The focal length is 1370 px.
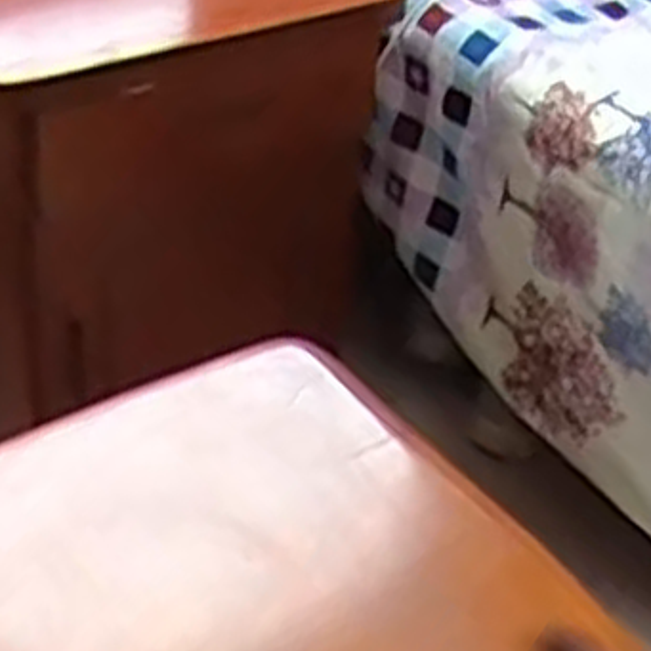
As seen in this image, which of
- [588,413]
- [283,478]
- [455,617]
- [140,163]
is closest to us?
[455,617]

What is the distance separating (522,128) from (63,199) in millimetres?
389

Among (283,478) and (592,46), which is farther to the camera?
(592,46)

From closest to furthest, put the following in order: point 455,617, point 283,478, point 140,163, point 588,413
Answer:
point 455,617
point 283,478
point 140,163
point 588,413

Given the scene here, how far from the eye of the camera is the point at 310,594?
676 mm

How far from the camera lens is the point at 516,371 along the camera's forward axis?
1260mm

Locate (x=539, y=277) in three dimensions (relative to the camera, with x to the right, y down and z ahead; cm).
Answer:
(18.7, -4.2, 120.0)

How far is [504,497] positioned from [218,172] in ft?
1.520

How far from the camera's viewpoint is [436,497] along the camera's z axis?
72.9 cm

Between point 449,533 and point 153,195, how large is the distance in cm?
50.8

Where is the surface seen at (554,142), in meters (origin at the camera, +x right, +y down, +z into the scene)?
(0.190, -0.152, 1.126)

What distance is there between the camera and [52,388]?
116.2 cm

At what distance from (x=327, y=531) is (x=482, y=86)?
1.891 ft

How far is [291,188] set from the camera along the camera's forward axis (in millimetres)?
1205

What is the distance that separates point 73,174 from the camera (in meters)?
1.041

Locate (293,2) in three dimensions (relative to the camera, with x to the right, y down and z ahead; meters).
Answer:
(-0.028, -0.279, 1.166)

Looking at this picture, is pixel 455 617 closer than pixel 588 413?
Yes

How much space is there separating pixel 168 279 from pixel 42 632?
0.554 m

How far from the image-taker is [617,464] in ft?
3.900

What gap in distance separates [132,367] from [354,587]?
1.804 ft

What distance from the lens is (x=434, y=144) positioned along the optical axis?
1242 mm

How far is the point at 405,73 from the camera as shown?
4.095 ft

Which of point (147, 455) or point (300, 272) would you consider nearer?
point (147, 455)
